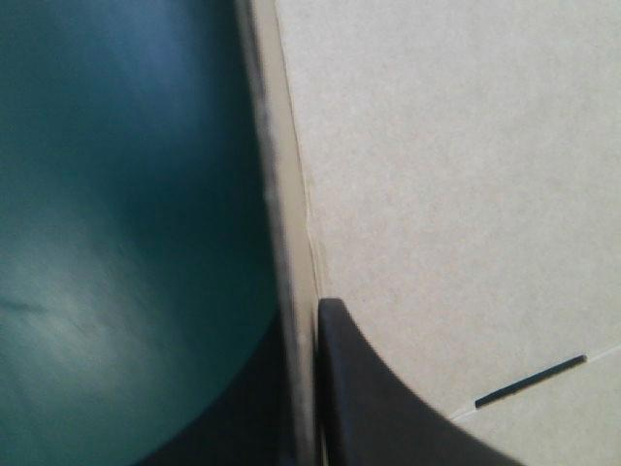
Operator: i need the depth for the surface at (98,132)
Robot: 16.9 centimeters.
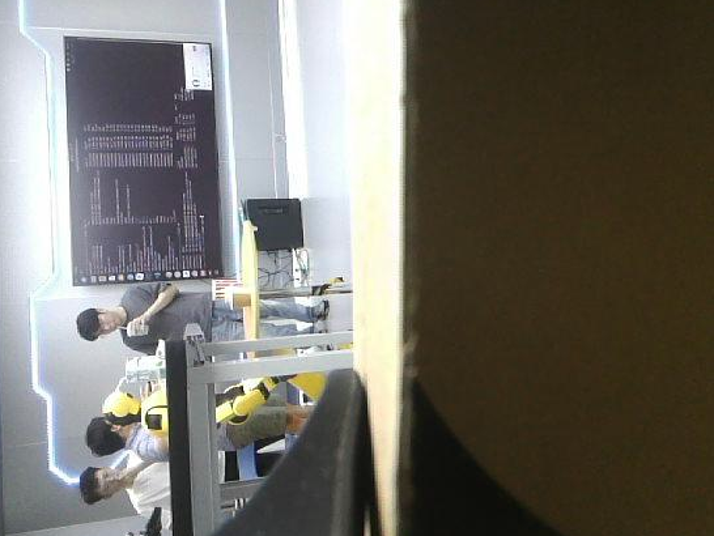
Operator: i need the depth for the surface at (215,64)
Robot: 530.2 centimeters.
